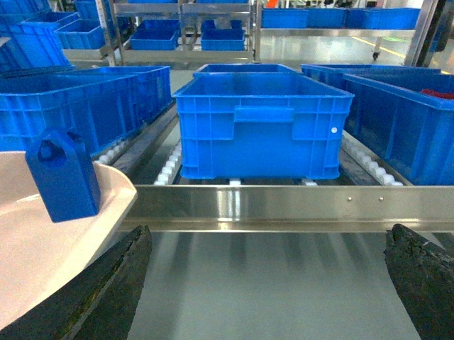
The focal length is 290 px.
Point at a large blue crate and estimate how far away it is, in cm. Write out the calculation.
Location: (250, 125)
Edge pixels: (180, 126), (342, 126)
Size in pixels = 342 - 180 = 162 px
True size ≈ 29.5 cm
Depth = focal length × true size / size in pixels = 290 × 29.5 / 162 = 52.8 cm
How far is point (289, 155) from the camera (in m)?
0.536
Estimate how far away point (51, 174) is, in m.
0.257
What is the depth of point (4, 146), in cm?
54.1
